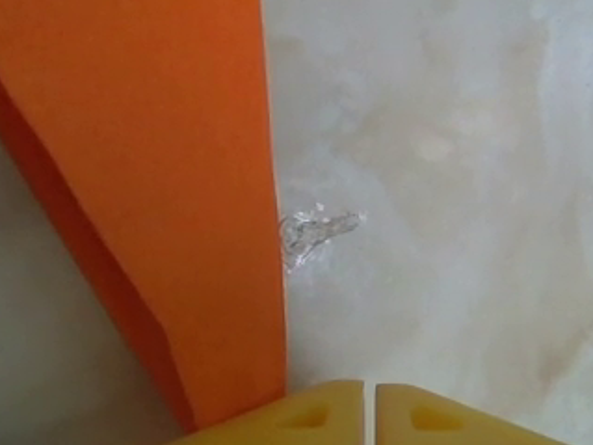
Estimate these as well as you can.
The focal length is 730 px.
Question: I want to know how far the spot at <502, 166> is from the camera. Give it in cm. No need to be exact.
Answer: 12

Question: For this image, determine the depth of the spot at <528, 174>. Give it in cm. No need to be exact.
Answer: 12

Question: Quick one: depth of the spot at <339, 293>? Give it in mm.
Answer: 102

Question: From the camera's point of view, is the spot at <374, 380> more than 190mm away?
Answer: No.

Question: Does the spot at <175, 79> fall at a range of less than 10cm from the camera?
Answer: Yes.

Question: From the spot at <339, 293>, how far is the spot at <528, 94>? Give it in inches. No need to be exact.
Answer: 2

